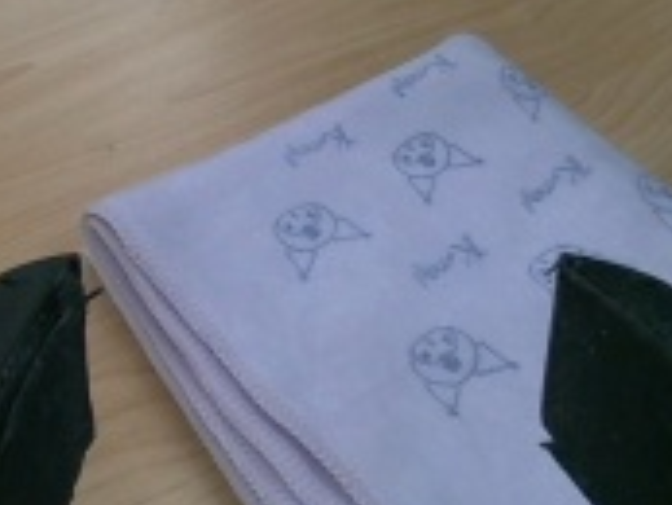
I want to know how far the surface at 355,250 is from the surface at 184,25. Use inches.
6.5
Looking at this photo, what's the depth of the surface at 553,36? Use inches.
15.4
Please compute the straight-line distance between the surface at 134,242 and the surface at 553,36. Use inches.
9.2
